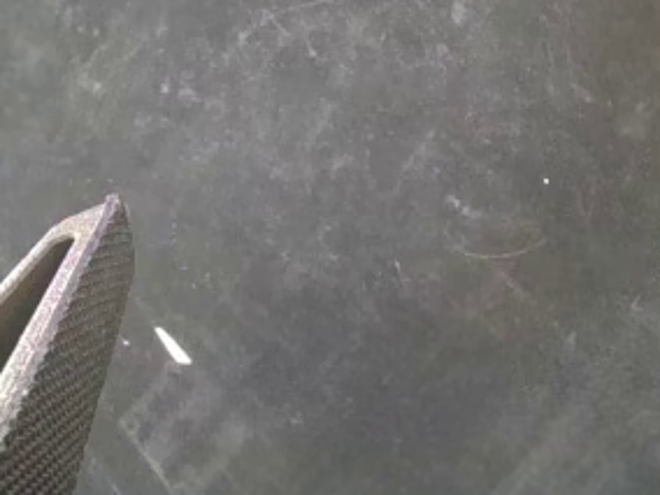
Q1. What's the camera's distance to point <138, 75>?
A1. 349 mm

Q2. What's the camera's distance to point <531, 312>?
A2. 260 mm

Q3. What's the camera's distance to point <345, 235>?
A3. 294 mm

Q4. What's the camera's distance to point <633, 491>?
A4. 238 mm

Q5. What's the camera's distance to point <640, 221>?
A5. 249 mm

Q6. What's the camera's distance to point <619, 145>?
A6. 255 mm

